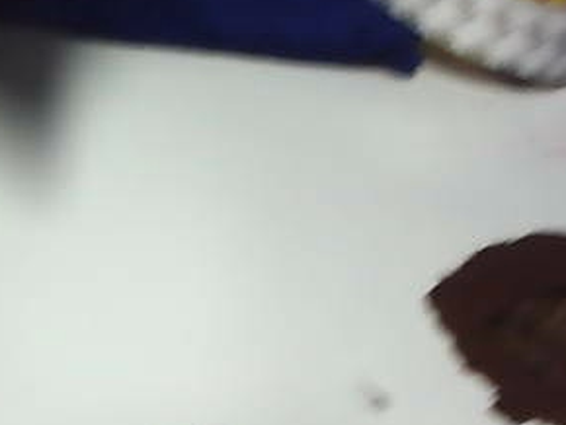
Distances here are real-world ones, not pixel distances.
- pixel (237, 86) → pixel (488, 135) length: 10.3 centimeters
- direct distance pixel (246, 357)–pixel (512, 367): 7.9 centimeters
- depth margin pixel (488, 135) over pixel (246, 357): 13.1 centimeters
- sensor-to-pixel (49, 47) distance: 33.0 centimeters
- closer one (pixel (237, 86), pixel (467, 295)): Pixel (467, 295)
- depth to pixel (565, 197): 34.4 centimeters
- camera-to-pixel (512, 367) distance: 26.2 centimeters
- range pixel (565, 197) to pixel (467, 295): 8.4 centimeters
